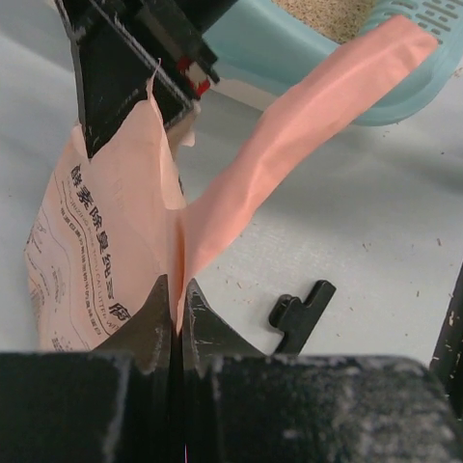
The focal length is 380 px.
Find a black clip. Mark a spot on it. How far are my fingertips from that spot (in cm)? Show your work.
Where the fingertips would meet: at (177, 279), depth ≈ 14.9 cm
Black clip: at (304, 311), depth ≈ 37.4 cm
Ahead = object depth − fingertip depth = 37.4 − 14.9 = 22.5 cm
Right of the fingertips ≈ 12.4 cm
Down from the fingertips ≈ 5.9 cm
Straight-line distance = √(ahead² + right² + down²) = √(22.5² + 12.4² + 5.9²) = 26.4 cm
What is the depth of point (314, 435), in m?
0.030
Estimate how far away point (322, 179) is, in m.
0.406
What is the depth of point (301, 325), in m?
0.373
